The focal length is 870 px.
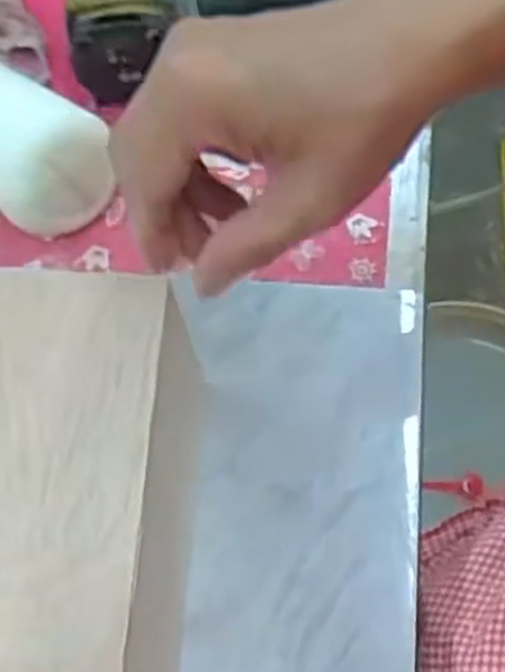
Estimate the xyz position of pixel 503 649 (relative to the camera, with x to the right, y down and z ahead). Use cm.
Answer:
(10.7, 13.5, 35.4)

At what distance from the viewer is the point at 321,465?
1.289 ft

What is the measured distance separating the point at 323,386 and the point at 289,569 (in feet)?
0.294

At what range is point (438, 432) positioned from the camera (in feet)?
3.821

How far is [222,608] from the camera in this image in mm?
363

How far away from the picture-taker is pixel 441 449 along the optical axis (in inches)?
45.86

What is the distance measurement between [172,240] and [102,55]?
0.184 meters

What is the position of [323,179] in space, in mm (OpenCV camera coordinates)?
(25, -53, 301)

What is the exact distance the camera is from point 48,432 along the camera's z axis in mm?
312

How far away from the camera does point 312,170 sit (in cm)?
30.1

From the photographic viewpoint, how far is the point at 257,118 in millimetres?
292

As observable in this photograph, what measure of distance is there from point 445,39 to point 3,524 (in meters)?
0.216

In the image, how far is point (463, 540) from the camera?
44.4 centimetres

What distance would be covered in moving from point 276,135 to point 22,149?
7.54 inches

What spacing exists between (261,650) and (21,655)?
11.2 centimetres

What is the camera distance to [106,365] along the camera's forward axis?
31.7 centimetres

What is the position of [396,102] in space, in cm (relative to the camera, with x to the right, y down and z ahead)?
(4.9, -7.7, 29.0)
